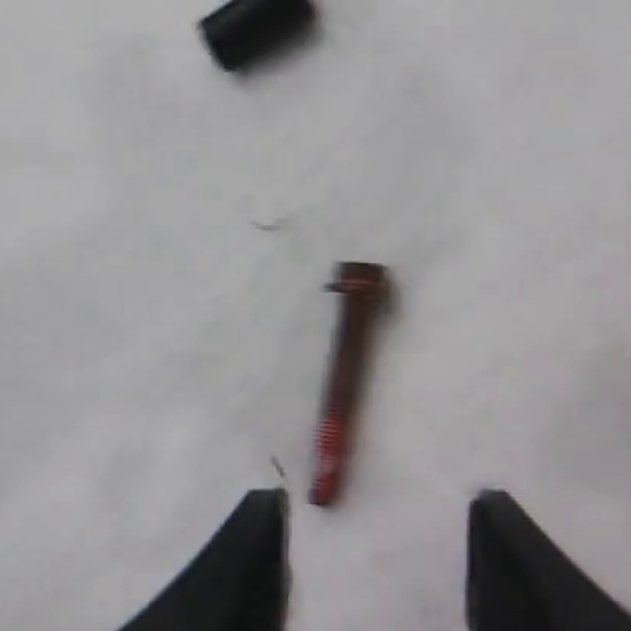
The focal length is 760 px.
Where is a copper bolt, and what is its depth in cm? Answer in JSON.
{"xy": [362, 282], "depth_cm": 20.0}
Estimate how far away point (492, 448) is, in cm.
19.7
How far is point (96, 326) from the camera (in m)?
0.253
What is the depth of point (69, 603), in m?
0.258
